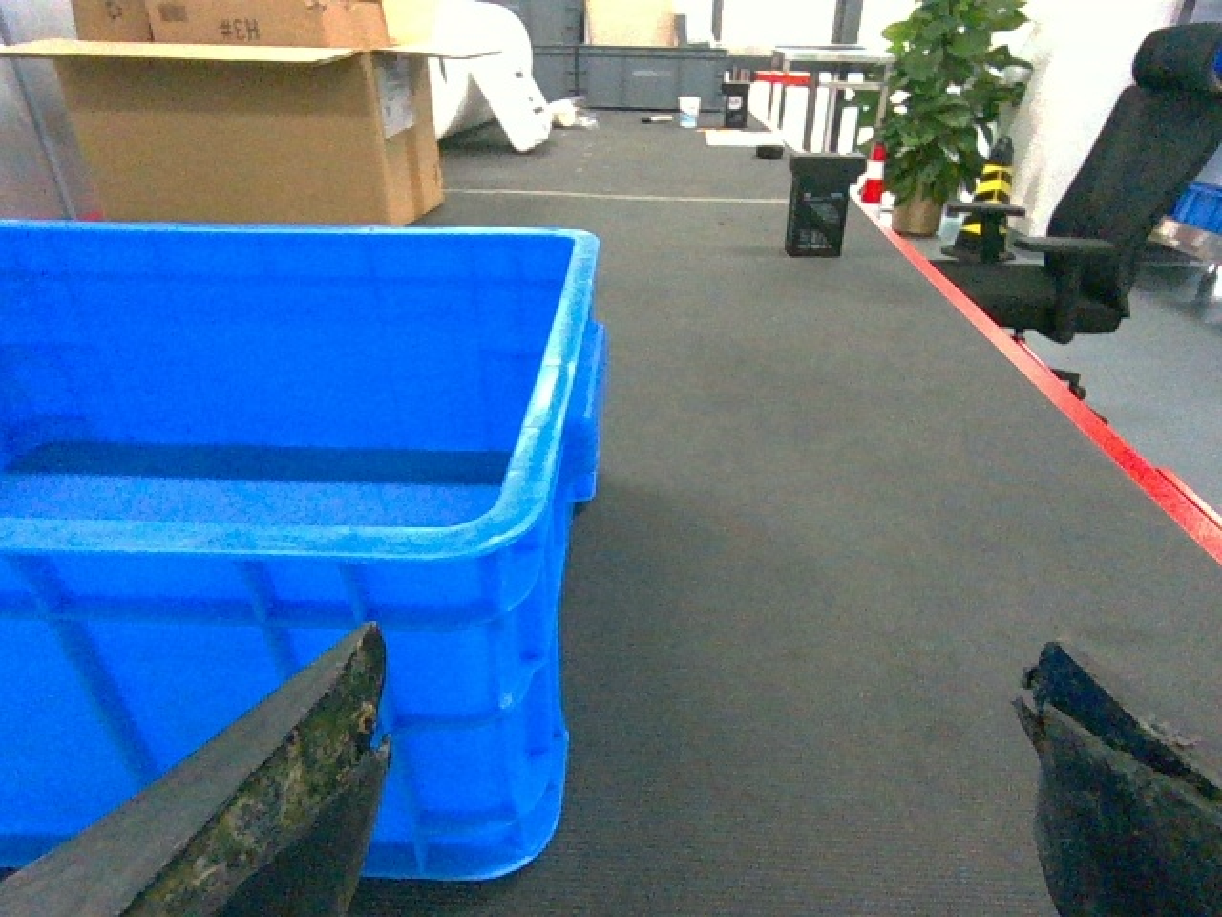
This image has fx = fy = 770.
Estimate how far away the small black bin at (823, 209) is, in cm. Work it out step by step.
Real size ≈ 13.3 cm
Endpoints: (821, 256), (827, 155)
Size in pixels = √((827 − 821)² + (256 − 155)²) = 101 px
Distance = focal length × real size ÷ size in pixels = 770 × 13.3 ÷ 101 = 101.4 cm
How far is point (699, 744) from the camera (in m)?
0.354
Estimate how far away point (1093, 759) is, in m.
0.088
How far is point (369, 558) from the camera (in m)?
0.204
